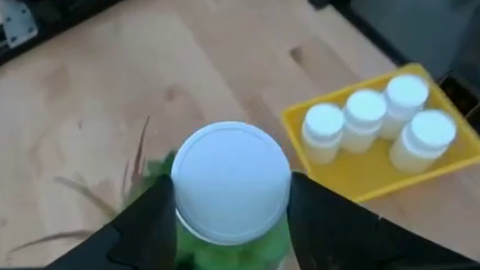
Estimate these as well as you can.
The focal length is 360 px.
approx. length of the white pill bottle located at (428, 135): 7 cm
shallower of the yellow basket located at (361, 176) and the white pill bottle located at (428, 135): the white pill bottle
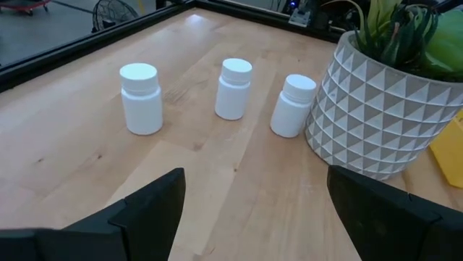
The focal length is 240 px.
approx. length of the bottle located at (140, 90): 8 cm
